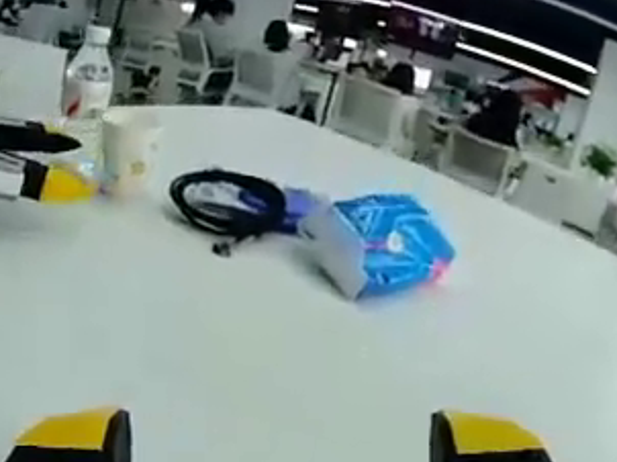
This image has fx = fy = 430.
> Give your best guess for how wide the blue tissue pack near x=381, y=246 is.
Around 3.8 inches, I'd say.
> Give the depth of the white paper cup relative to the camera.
Close to 17.2 inches.
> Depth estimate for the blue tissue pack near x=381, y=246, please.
Around 15.6 inches.
